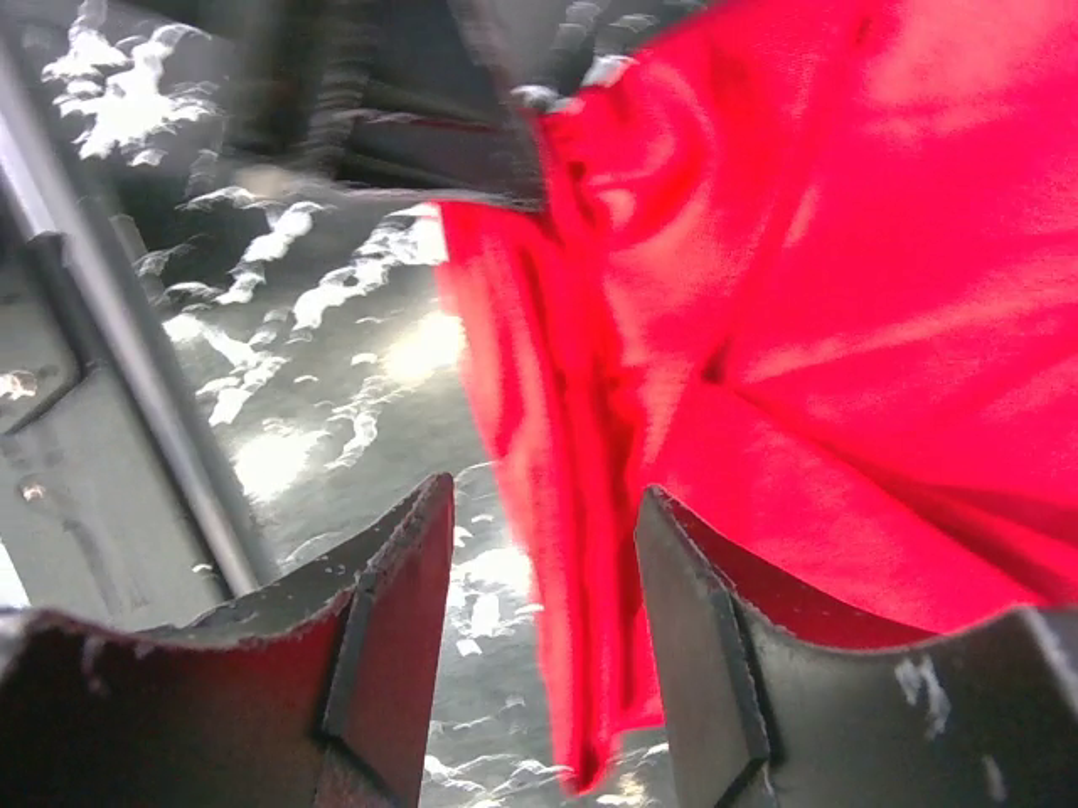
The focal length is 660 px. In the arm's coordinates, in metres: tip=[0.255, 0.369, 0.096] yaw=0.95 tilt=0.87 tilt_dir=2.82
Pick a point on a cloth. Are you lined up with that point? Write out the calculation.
Cloth: at (784, 307)
Going straight down, the gripper lands at: (618, 455)
Offset right in the picture ≈ 0.053 m
Offset up in the picture ≈ 0.048 m
Picture right, in the arm's axes = (cos(yaw), sin(yaw)) = (cos(0.95), sin(0.95)) = (0.582, 0.813)
Picture up, in the arm's axes = (-sin(yaw), cos(yaw)) = (-0.813, 0.582)
Move = offset right · picture right + offset up · picture up = 0.053 · (0.582, 0.813) + 0.048 · (-0.813, 0.582) = (-0.008, 0.071) m
Goal = tip + move = (0.255, 0.369) + (-0.008, 0.071) = (0.247, 0.440) m
Distance to move = √((-0.008)² + 0.071²) = 0.071 m
Lined up (within 0.02 m)? 0.071 ≥ 0.02, so no
